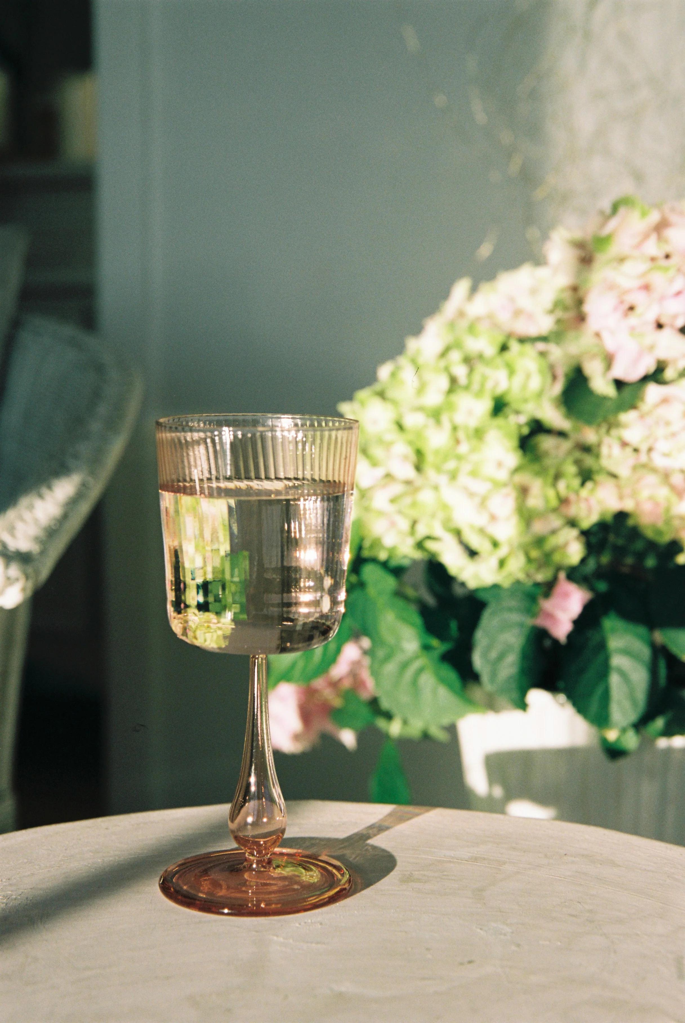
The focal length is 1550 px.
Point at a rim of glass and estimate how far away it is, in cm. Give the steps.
Position in the image: (254, 422)
Edge pixels: (156, 420), (358, 425)
Size in the image = sqrt((358 - 156)^2 + (425 - 420)^2) = 202 px
Physical size: about 7.5 cm
Depth = focal length * physical size / size in the image = 1550 * 7.5 / 202 = 57.5 cm
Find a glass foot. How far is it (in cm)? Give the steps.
Position in the image: (252, 885)
Edge pixels: (160, 885), (350, 883)
Size in the image = sqrt((350 - 160)^2 + (885 - 883)^2) = 190 px
Physical size: about 6.9 cm
Depth = focal length * physical size / size in the image = 1550 * 6.9 / 190 = 56.3 cm
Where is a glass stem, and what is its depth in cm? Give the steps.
Position in the image: (257, 780)
Edge pixels: (257, 654), (257, 869)
Size in the image = 869 - 654 = 215 px
Physical size: about 7.9 cm
Depth = focal length * physical size / size in the image = 1550 * 7.9 / 215 = 57.0 cm
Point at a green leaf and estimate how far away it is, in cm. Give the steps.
Position in the image: (405, 656)
Edge pixels: (361, 570), (441, 725)
Size in the image = sqrt((441 - 361)^2 + (725 - 570)^2) = 174 px
Physical size: about 9.5 cm
Depth = focal length * physical size / size in the image = 1550 * 9.5 / 174 = 84.6 cm
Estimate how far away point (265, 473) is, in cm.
55.8
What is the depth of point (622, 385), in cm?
80.2
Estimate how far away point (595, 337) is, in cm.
79.5
